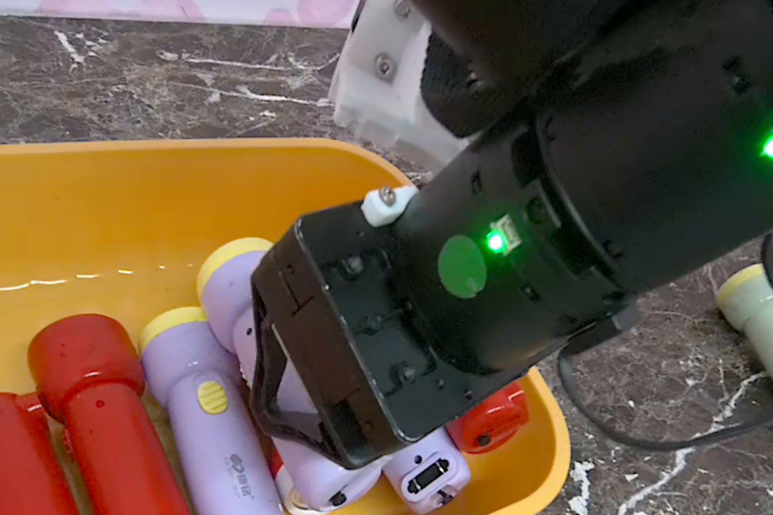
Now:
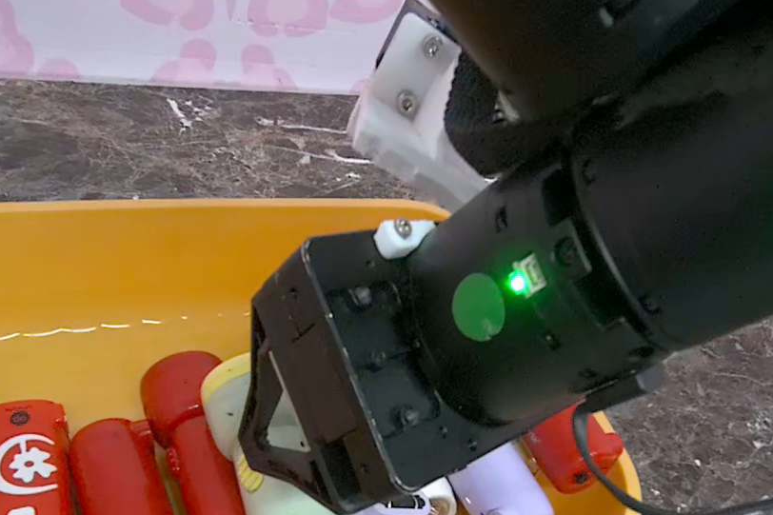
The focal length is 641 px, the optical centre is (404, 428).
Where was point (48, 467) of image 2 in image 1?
out of view
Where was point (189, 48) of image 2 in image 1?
out of view
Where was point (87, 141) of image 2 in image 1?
out of view
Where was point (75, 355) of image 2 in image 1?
out of view
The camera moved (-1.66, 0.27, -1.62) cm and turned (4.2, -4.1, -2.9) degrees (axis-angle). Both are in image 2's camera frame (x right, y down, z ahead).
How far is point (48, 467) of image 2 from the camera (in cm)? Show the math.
Match in image 1: out of view, so can't triangulate
Depth ≈ 28.1 cm
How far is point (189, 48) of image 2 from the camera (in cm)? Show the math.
Match in image 1: out of view, so can't triangulate
Depth ≈ 56.7 cm
